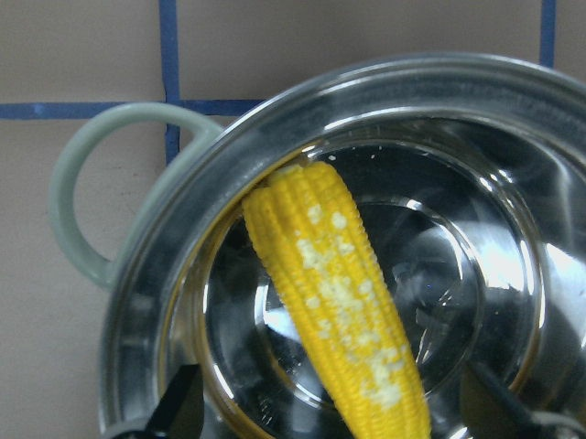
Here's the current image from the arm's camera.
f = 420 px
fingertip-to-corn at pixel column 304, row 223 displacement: 0.01 m left, 0.05 m up, 0.03 m forward
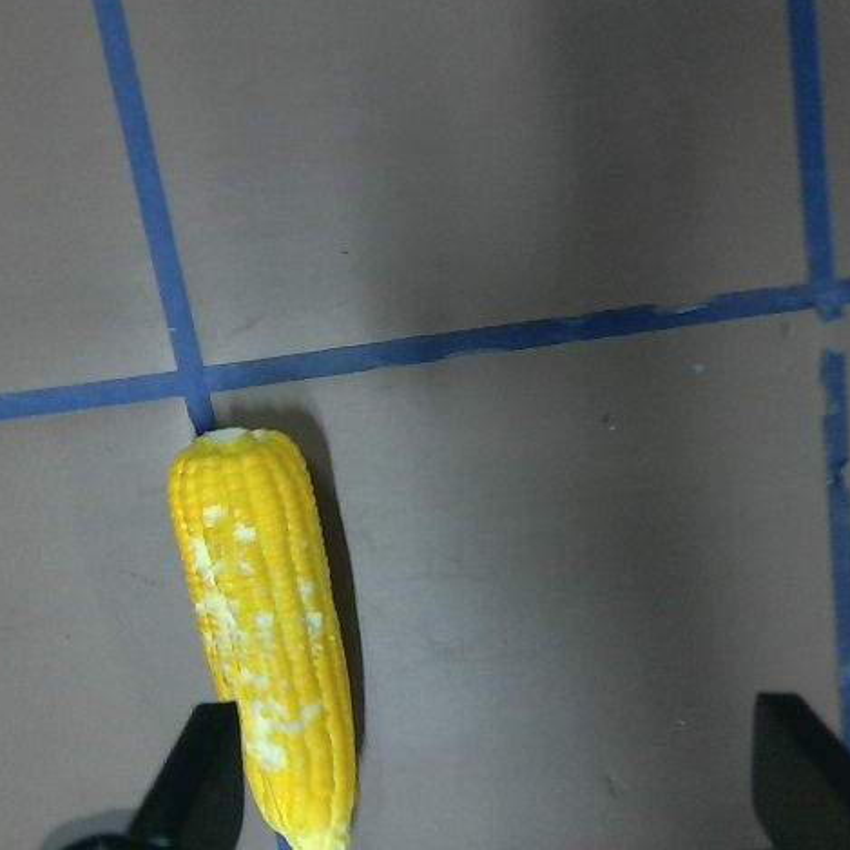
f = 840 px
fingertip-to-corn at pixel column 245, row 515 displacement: 0.07 m left, 0.01 m up, 0.12 m forward
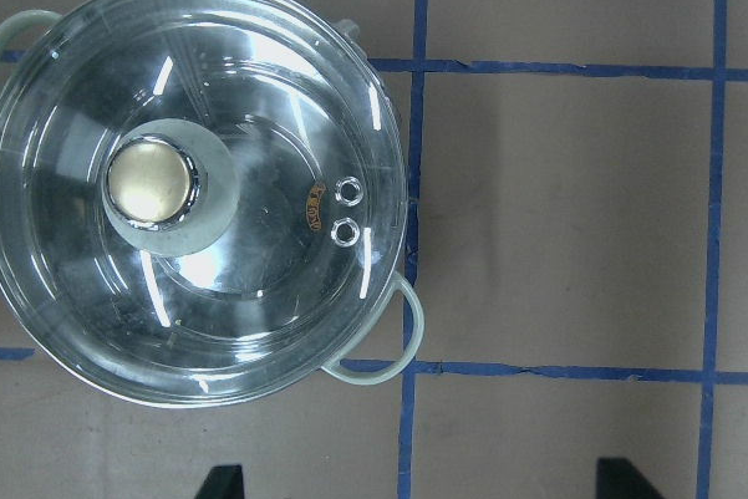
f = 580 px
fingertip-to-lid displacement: 0.09 m left, 0.08 m up, 0.11 m forward
